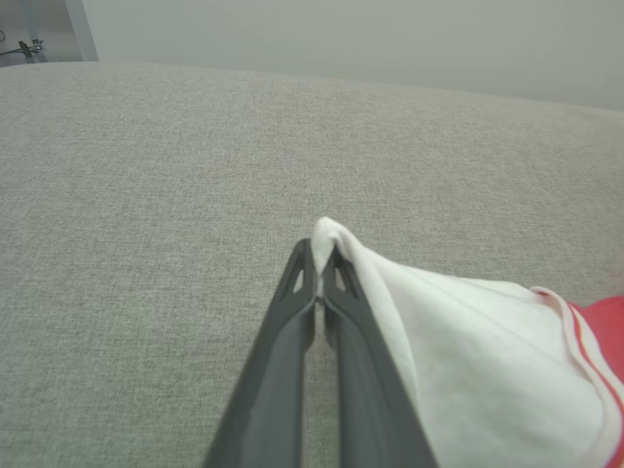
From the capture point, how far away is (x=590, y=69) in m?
0.587

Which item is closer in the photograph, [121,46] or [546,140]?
[546,140]

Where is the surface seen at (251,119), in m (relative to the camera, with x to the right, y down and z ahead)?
(-0.049, -0.093, 0.269)

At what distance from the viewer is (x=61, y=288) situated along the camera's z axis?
0.506 ft

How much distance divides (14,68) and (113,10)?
0.267m

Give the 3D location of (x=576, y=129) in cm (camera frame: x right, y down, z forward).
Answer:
(27.5, -10.9, 34.2)

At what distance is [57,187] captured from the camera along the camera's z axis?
0.646 ft

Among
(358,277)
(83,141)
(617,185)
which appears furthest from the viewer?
(617,185)

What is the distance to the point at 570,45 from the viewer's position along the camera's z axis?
21.89 inches

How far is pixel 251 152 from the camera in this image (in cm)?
23.7

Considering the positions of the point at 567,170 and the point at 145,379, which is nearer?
the point at 145,379

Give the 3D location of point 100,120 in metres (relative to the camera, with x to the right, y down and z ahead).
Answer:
(-0.163, -0.088, 0.250)

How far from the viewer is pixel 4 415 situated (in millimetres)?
120

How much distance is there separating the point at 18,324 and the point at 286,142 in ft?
0.621

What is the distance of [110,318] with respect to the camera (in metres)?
0.148

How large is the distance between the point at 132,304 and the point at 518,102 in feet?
1.443

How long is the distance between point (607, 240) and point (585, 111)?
0.287 m

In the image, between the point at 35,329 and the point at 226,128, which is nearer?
the point at 35,329

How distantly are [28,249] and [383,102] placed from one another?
304 mm

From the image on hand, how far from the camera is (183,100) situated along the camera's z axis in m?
0.284

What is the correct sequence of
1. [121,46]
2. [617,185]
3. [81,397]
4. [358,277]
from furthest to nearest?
[121,46] > [617,185] > [81,397] > [358,277]

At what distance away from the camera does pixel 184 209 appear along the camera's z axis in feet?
0.636

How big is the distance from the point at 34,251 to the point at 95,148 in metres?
0.092
